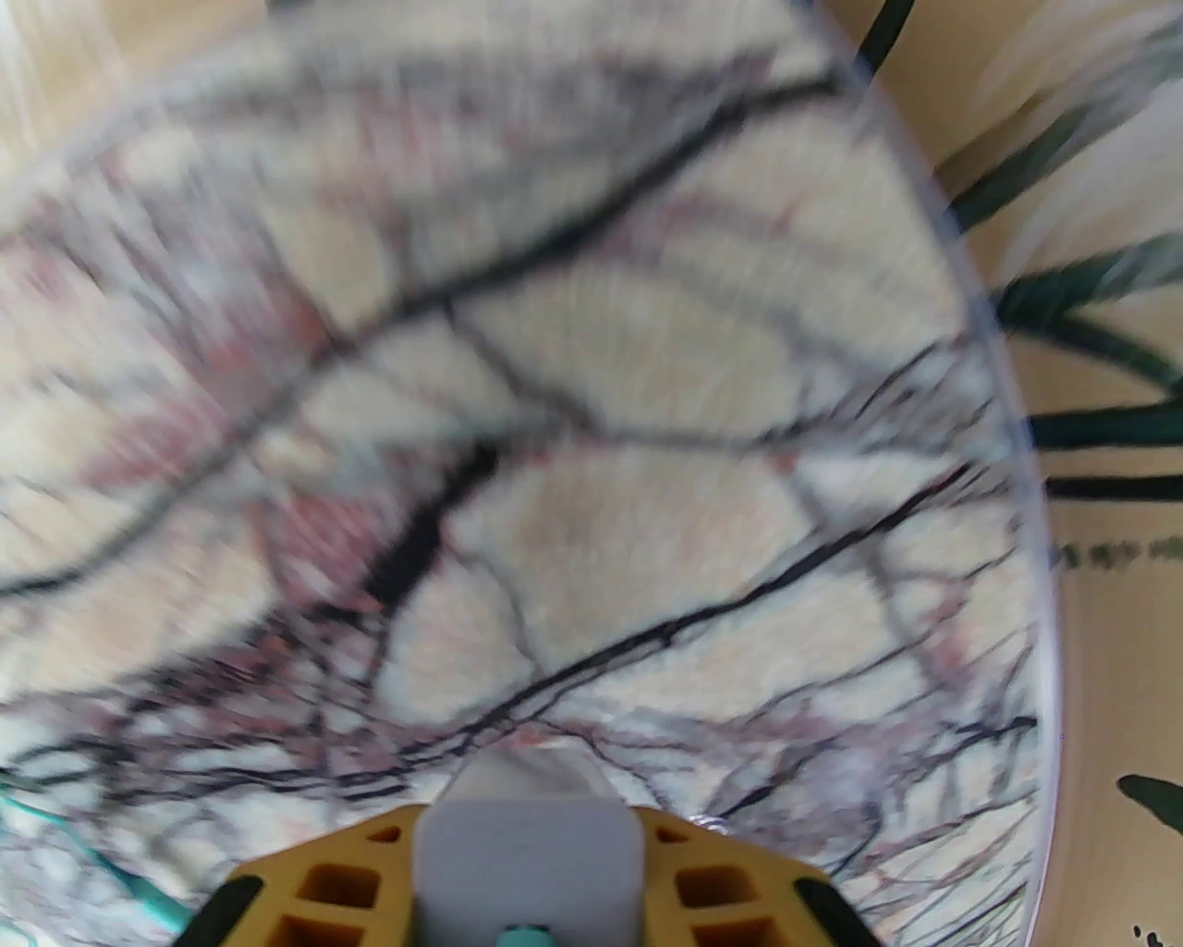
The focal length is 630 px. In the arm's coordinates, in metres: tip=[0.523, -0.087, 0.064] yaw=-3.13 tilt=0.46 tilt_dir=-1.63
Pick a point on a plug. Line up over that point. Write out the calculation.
Plug: pixel (527, 860)
Where the gripper would land: (546, 787)
Offset right in the image ~ -0.004 m
Offset up in the image ~ 0.005 m, ignoring height (the point only appears below the landing spot because of the viewpoint)
Image right, in the arm's axes = (cos(yaw), sin(yaw)) = (cos(-3.13), sin(-3.13)) = (-1.000, -0.012)
Image up, in the arm's axes = (-sin(yaw), cos(yaw)) = (0.012, -1.000)
Move = offset right * image right + offset up * image up = -0.004 * (-1.000, -0.012) + 0.005 * (0.012, -1.000) = (0.004, -0.005) m
Goal = tip + move = (0.523, -0.087) + (0.004, -0.005) = (0.527, -0.092) m
Distance to move = sqrt(0.004**2 + (-0.005)**2) = 0.006 m
Lined up already (within 0.02 m)? 0.006 < 0.02, so yes
